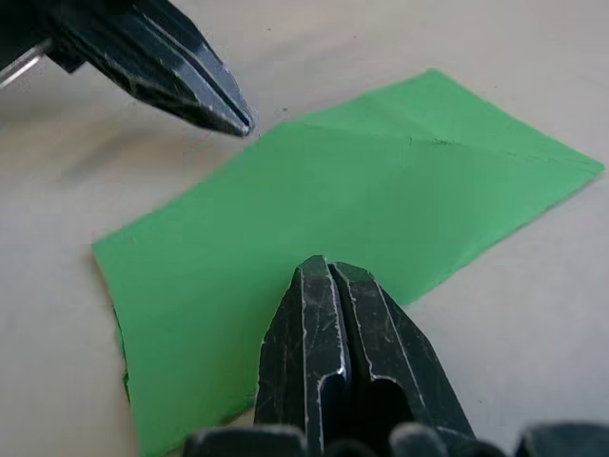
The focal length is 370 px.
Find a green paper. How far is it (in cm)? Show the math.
Position in the image: (398, 181)
Endpoints: (125, 353), (502, 113)
Apparent span = √((502 - 125)² + (353 - 113)²) = 447 px
Actual span ≈ 14.8 cm
Distance = focal length · actual span / apparent span = 370 · 14.8 / 447 = 12.3 cm
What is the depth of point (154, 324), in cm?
10.1
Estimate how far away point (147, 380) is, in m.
0.092
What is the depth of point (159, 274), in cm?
11.1
